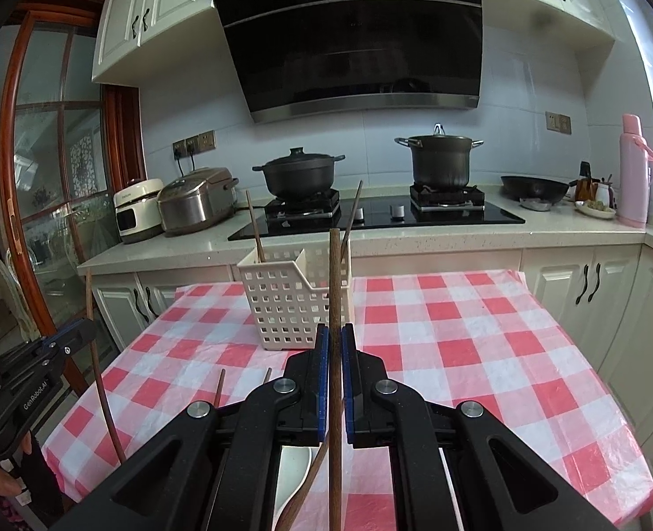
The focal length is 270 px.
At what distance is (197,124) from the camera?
42.99 inches

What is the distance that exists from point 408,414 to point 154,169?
1597mm

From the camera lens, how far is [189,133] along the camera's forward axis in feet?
3.648

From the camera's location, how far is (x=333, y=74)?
32.00 inches

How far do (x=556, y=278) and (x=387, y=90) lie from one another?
2.781ft

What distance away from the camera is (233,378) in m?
0.357

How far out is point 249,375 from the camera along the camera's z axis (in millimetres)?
361

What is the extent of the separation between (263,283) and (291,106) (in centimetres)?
84.7

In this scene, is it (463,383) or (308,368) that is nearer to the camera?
(308,368)

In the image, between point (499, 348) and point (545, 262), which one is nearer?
point (499, 348)

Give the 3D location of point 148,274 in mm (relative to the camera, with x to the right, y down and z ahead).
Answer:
(-565, 27, 736)

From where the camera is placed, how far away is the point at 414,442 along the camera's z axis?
0.167 ft

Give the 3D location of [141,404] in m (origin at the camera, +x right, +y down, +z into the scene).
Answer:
(-0.277, 0.206, 0.299)

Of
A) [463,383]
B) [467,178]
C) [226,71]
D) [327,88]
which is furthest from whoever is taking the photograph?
[226,71]

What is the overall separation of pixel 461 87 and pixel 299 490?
118.6 centimetres

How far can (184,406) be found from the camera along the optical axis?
12.02 inches

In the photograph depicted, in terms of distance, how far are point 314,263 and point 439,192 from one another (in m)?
0.515

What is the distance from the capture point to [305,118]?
1034 mm

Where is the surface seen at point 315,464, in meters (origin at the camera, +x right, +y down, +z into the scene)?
(-0.012, 0.197, 0.220)

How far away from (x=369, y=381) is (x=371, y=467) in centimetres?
21.3

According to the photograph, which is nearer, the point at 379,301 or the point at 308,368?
the point at 308,368

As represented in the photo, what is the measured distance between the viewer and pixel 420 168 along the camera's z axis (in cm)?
76.5

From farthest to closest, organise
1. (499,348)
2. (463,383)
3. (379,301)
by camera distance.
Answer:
(379,301) → (499,348) → (463,383)
